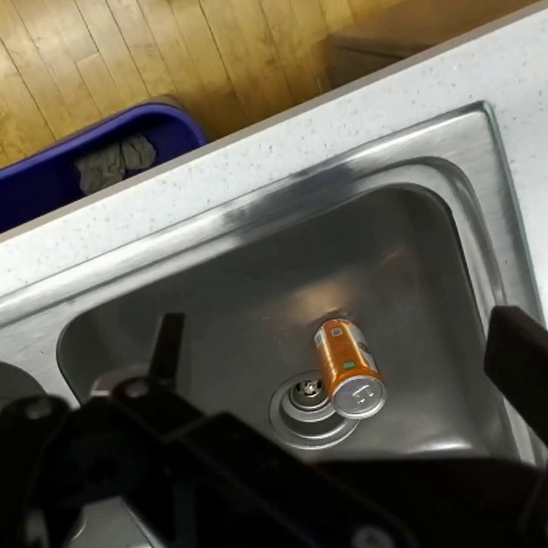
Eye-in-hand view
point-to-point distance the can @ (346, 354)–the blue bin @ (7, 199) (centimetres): 64.6
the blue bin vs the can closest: can
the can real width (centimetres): 5.3
